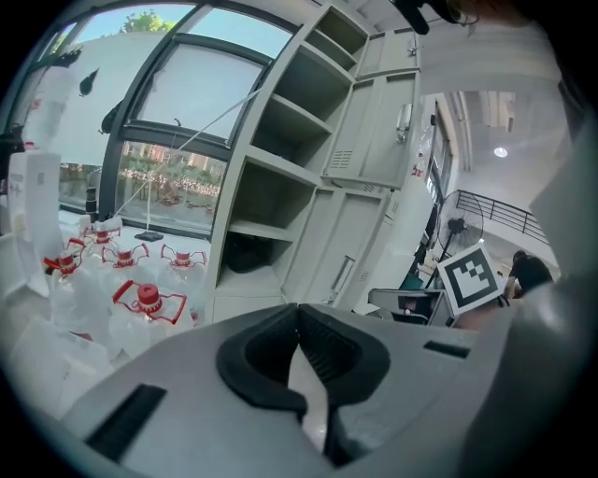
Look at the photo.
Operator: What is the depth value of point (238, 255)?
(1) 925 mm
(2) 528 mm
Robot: 2
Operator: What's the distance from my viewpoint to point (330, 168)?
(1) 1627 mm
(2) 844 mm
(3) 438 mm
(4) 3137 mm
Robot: 3
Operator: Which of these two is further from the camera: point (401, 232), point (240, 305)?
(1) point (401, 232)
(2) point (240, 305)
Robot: 1
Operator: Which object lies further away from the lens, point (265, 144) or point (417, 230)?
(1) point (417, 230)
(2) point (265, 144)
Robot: 1
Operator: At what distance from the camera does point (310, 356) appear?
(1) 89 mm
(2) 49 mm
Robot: 1
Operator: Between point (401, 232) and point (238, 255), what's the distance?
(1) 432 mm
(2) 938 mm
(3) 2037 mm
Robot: 2
